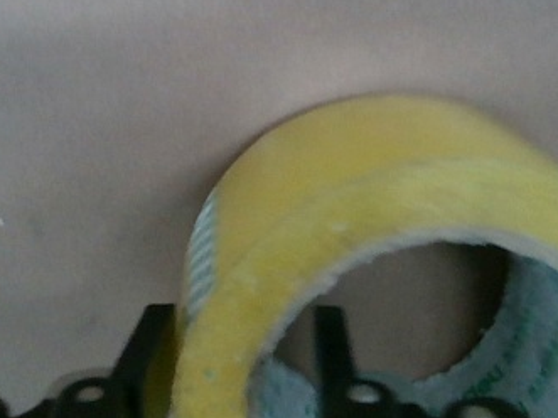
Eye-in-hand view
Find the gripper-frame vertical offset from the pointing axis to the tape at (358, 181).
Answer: 5.4 cm up
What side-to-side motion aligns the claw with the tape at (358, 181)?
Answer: 2.5 cm right
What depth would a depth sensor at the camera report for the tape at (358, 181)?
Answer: ~12.5 cm
